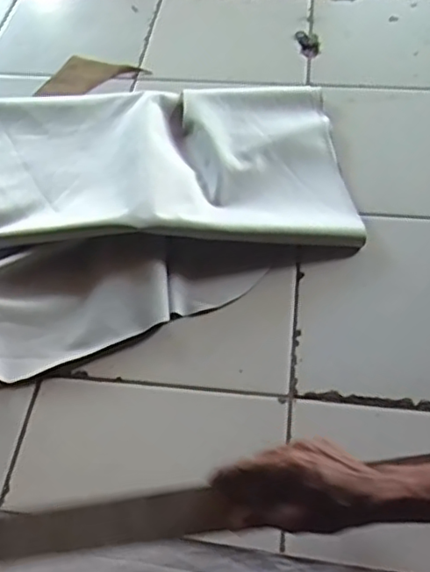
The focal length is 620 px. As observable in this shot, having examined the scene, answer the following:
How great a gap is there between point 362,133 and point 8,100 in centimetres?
58.0

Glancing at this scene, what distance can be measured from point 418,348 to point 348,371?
89mm

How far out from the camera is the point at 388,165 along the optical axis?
3.337ft

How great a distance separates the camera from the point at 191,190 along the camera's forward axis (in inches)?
34.00

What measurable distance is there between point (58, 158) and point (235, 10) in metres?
0.482

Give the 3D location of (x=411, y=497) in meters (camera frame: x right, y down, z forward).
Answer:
(0.162, 0.175, 0.512)

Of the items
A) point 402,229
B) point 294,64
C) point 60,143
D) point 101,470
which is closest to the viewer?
point 101,470

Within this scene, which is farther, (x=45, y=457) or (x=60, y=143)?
(x=60, y=143)

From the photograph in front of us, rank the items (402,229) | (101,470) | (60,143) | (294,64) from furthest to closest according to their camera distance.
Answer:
(294,64), (60,143), (402,229), (101,470)

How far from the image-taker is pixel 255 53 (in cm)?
116.0

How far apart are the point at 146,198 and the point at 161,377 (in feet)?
0.777

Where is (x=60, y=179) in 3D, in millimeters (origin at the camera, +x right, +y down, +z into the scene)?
(-228, -157, 917)

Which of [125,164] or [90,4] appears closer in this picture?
[125,164]

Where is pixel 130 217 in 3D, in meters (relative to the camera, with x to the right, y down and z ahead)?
(-0.109, -0.088, 0.800)

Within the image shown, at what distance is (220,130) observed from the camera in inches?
36.98

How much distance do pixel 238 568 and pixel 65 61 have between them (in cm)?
89.5

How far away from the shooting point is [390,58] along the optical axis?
1109 millimetres

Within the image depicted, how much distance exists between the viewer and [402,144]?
3.288 ft

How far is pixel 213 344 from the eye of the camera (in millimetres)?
757

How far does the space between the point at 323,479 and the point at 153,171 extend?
0.487m

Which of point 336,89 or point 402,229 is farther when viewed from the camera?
point 336,89

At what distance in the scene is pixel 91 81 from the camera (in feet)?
3.576

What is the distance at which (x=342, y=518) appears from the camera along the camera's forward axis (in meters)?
0.534
